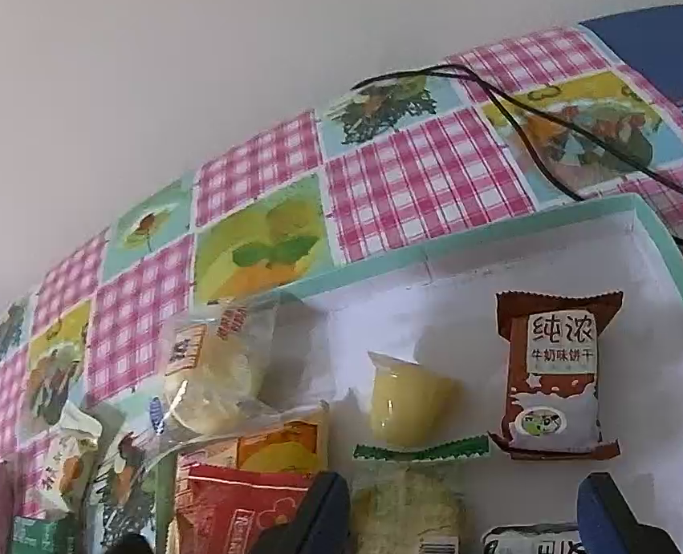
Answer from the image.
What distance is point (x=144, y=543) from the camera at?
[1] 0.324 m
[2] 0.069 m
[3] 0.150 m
3
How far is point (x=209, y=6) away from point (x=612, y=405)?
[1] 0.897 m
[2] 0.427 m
2
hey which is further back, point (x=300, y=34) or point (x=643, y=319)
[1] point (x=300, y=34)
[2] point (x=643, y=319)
1
